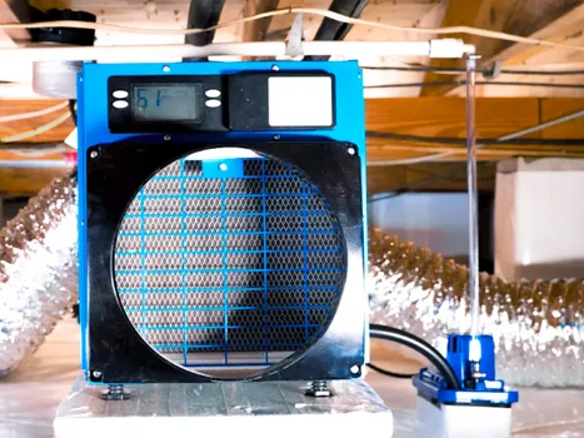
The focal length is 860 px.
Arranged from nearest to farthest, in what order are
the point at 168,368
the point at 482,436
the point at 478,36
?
1. the point at 168,368
2. the point at 482,436
3. the point at 478,36

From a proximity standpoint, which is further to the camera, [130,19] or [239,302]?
[130,19]

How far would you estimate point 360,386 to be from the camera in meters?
1.13

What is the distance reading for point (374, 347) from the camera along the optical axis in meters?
2.19

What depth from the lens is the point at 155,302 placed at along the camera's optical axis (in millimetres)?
1041

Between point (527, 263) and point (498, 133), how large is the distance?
317 mm

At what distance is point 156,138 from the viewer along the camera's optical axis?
3.46 ft

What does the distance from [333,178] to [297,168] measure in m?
0.05

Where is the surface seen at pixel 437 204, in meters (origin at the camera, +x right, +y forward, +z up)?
(0.52, 3.17, 0.05)

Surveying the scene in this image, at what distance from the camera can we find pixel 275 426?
98cm

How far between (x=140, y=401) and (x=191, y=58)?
1.59 ft

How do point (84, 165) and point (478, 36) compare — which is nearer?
point (84, 165)

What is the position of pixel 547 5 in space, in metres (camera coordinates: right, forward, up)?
(0.49, 1.72, 0.41)

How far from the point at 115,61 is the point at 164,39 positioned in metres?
1.17

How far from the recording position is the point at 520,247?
210 cm

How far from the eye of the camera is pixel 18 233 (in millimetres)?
1516

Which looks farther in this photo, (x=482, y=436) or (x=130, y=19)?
(x=130, y=19)

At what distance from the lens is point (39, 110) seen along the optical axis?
194 centimetres

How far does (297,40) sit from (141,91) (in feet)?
0.73

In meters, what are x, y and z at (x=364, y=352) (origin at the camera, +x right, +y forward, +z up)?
(0.09, 1.06, -0.16)

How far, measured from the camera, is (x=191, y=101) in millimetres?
1050

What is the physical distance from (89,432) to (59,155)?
128cm

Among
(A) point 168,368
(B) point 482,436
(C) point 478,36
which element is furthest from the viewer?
(C) point 478,36
